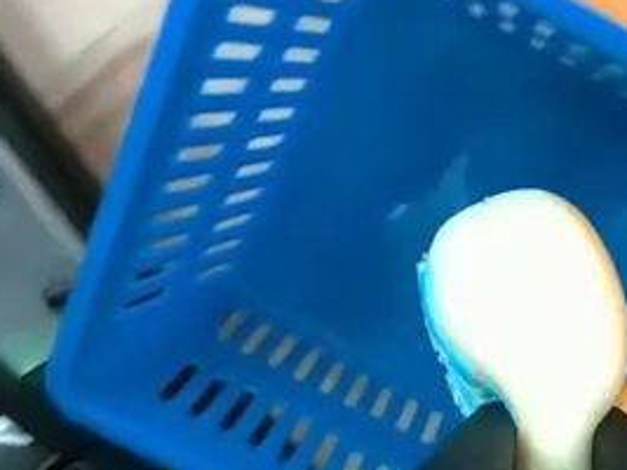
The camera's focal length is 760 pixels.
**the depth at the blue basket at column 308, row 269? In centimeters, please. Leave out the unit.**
20.2

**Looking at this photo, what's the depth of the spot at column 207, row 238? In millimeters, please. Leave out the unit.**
180

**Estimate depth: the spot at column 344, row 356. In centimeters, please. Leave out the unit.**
20.5

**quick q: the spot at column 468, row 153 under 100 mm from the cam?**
No.

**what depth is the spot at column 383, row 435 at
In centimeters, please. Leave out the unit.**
18.7

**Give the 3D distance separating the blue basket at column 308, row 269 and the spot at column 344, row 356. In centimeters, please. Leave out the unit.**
2.5

